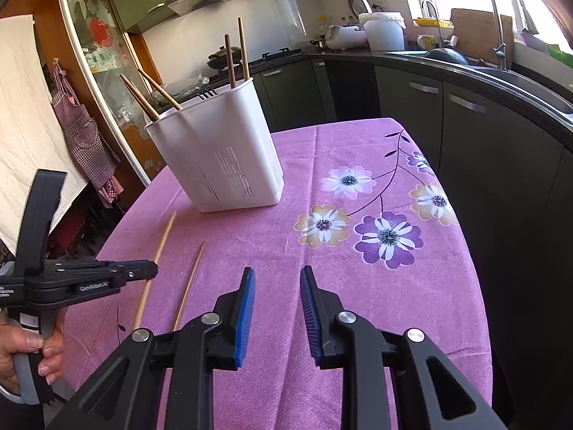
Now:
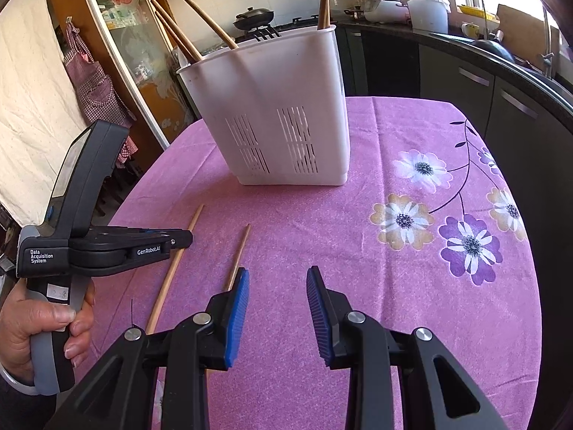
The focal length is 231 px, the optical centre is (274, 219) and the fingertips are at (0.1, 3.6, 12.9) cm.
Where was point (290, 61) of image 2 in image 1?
[216, 115]
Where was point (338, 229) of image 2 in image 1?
[268, 238]
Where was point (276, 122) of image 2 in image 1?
[215, 161]
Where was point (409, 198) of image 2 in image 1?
[330, 207]
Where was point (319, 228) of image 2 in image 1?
[254, 239]
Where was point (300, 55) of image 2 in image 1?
[222, 110]
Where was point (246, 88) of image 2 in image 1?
[191, 138]
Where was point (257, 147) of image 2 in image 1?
[206, 182]
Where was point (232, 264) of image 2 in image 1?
[190, 272]
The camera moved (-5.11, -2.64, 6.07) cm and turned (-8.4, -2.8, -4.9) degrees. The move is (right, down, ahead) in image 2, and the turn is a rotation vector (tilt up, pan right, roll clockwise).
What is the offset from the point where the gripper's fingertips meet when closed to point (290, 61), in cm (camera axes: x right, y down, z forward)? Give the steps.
Same point in image 1: (216, 115)
Lens distortion: too large to triangulate
Depth: about 13.9 cm
Right of the camera: about 1.2 cm
Down from the camera: about -11.6 cm
From the fingertips = (right, down, depth) - fingertips = (1.2, -11.6, 13.9) - (0.1, 3.6, 12.9) = (1.1, -15.2, 1.0) cm
Between the fingers? no
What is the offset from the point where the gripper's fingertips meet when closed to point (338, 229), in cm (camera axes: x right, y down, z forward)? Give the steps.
Same point in image 1: (268, 238)
Lens distortion: small
With the camera's turn undone = (268, 238) rotated by (8.4, 2.8, 4.9) degrees = (279, 204)
Shift in x = 279 - 338 = -59 px
Pixels from centre = 279 - 274 = 5 px
Depth = (focal length * move right - pixels from centre * move ahead) / shift = (231 * (-5.11) - 5 * 6.07) / (-59) = (-1180.41 - 30.35) / (-59) = -1210.76 / (-59) = 20.5 cm
Right of the camera = (x - centre x) * depth / focal length = (338 - 274) * 20.5 / 231 = 5.7 cm
Down from the camera = (y - centre y) * depth / focal length = (229 - 219) * 20.5 / 231 = 0.9 cm
From the fingertips = (right, down, depth) - fingertips = (5.7, 0.9, 20.5) - (0.1, 3.6, 12.9) = (5.6, -2.7, 7.6) cm
Between the fingers? no
